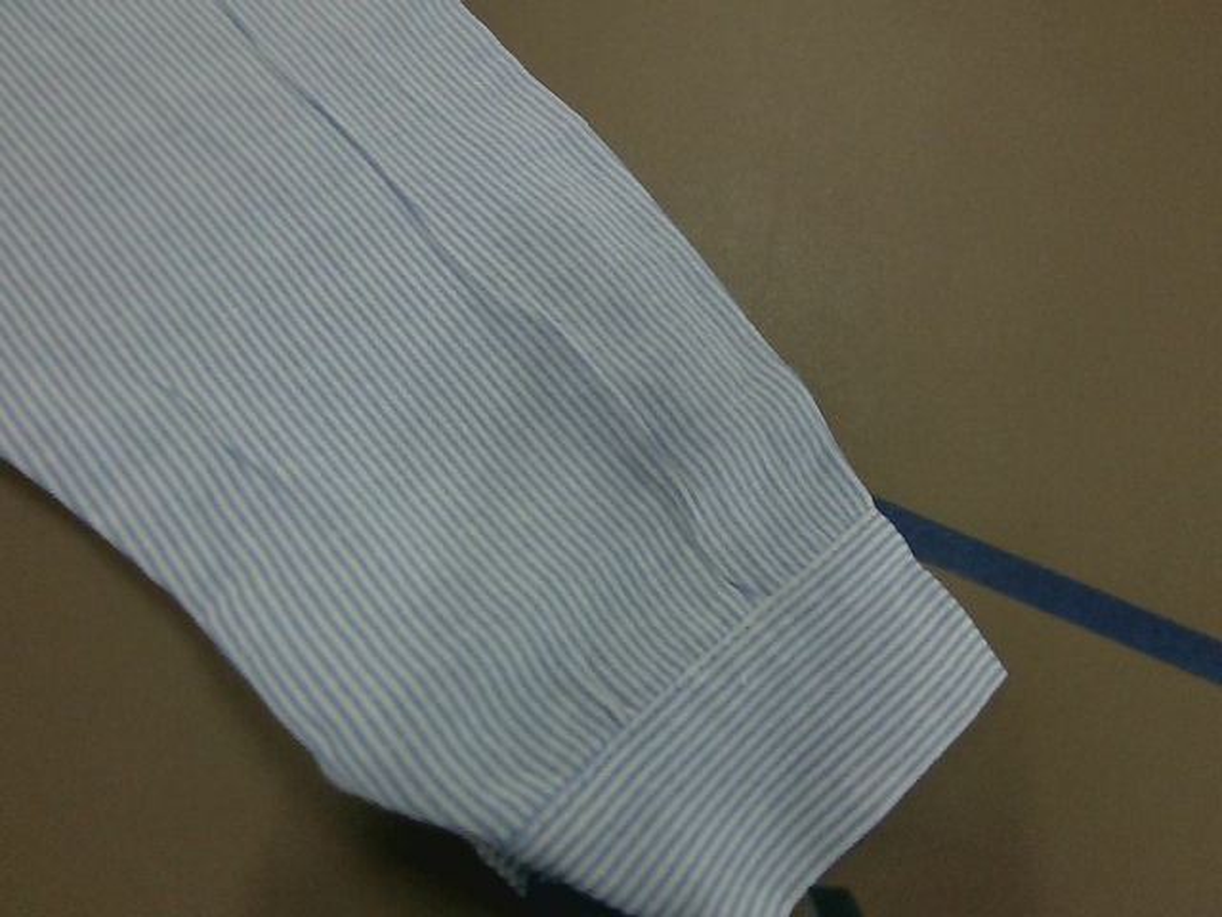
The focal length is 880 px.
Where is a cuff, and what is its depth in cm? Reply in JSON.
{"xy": [715, 810], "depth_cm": 15.9}
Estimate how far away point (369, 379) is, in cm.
18.6
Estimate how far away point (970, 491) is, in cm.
19.7
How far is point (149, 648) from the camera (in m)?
0.162
